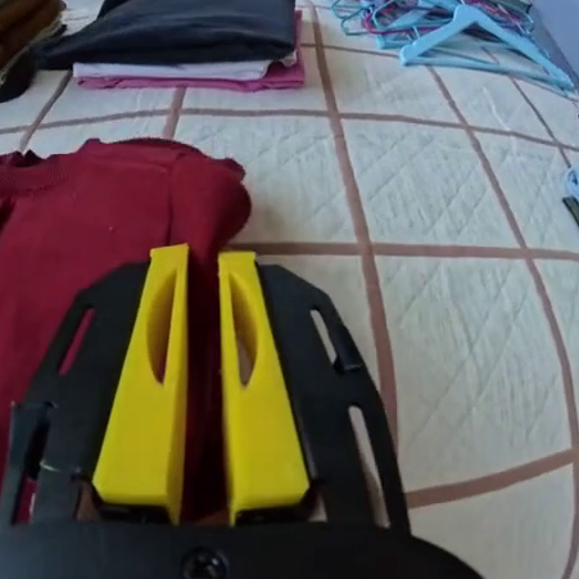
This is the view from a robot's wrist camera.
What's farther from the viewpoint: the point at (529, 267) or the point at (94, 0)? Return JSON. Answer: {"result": "point at (94, 0)"}
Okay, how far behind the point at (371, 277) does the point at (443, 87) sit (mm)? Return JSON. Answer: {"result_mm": 173}
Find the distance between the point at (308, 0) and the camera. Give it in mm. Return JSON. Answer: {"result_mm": 567}
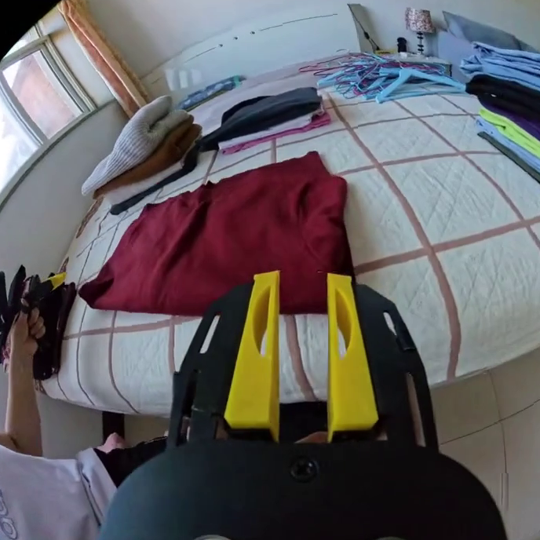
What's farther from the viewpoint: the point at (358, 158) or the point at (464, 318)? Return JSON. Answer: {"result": "point at (358, 158)"}
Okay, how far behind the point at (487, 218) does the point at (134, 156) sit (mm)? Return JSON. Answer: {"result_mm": 303}
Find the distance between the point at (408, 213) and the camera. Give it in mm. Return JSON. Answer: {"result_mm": 246}
